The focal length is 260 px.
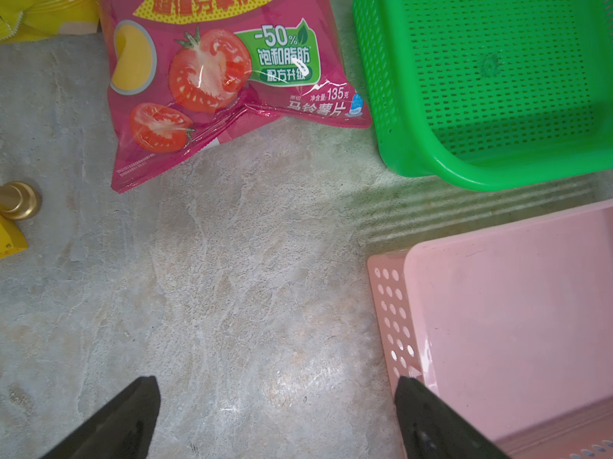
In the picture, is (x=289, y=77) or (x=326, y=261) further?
(x=326, y=261)

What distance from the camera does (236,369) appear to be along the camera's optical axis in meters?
0.229

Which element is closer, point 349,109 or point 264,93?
point 264,93

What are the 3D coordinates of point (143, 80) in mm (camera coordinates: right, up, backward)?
(-105, 89, -156)

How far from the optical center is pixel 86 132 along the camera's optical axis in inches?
8.39

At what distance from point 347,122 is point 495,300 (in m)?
0.249

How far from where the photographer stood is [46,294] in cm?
19.5

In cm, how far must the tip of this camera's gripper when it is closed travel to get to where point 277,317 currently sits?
15.3

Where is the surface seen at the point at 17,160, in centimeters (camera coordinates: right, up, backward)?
(-25.0, 5.7, -19.7)

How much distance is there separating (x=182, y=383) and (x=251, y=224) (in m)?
0.149

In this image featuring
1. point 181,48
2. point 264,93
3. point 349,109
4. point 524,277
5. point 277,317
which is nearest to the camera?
point 181,48

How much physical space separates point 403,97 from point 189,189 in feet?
0.612

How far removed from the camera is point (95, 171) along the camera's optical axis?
0.212m

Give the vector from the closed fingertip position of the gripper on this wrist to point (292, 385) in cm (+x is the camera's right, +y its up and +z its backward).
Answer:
(-0.4, -8.6, -14.8)

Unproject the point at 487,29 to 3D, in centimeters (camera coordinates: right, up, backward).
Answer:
(20.8, 21.8, -33.3)

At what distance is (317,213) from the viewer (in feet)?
0.857

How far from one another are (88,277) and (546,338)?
47.9 centimetres

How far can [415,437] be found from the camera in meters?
0.082

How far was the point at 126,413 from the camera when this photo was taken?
6.8cm

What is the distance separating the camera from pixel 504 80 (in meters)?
0.333

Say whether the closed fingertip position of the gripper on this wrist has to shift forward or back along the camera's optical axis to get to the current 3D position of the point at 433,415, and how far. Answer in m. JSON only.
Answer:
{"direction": "back", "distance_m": 0.018}

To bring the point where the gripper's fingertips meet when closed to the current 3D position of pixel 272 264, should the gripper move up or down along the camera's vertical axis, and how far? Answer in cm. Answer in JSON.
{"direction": "up", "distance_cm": 2.1}

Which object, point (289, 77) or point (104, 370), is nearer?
point (289, 77)

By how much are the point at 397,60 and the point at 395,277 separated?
0.145 meters

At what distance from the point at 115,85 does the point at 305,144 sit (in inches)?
6.36

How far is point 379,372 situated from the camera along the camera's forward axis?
10.40 inches

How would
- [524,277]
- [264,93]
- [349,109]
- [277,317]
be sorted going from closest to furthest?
[264,93]
[349,109]
[277,317]
[524,277]
